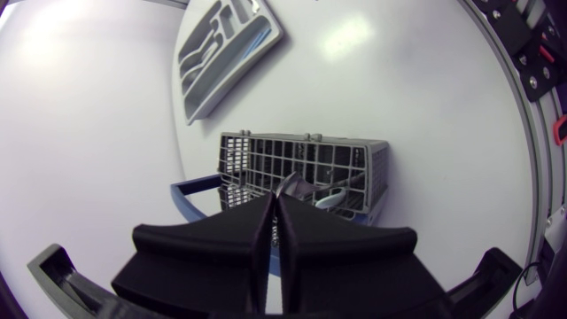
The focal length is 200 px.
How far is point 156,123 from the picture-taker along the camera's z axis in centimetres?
68.5

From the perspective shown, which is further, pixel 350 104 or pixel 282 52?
pixel 282 52

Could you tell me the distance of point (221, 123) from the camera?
0.50 metres

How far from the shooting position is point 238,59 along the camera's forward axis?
0.44m

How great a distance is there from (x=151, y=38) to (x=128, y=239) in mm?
909

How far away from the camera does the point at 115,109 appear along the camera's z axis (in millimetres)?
568

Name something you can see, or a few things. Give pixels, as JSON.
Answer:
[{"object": "grey wire-grid plastic cutlery basket", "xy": [301, 159]}, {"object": "silver metal utensil", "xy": [301, 185]}]

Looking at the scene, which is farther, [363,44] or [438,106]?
[363,44]

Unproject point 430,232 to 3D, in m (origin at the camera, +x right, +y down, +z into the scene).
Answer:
(0.217, 0.123, 0.199)

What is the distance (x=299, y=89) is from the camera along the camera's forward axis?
340 millimetres

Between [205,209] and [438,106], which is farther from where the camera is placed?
[205,209]

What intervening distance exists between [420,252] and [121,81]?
101.5cm

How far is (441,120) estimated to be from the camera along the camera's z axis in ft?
0.63

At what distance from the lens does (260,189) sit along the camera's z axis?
245 mm

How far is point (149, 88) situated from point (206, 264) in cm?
88.0

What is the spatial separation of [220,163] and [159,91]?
0.66 metres

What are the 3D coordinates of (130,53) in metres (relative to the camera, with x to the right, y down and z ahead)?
(-0.656, -0.413, 0.668)

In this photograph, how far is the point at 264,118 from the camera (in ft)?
1.30
